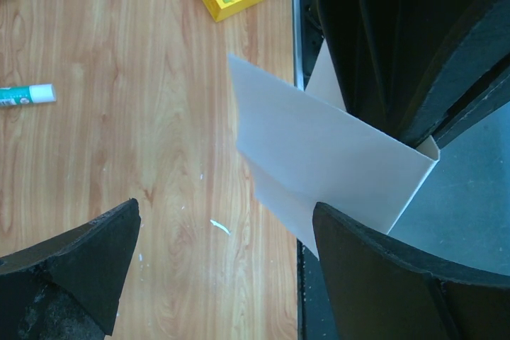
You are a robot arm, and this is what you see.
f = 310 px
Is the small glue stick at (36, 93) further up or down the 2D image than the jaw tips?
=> Up.
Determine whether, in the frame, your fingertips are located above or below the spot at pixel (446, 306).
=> Above.
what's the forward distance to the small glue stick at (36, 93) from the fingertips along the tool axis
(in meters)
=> 0.203 meters.
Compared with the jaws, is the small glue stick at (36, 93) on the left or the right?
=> Left.
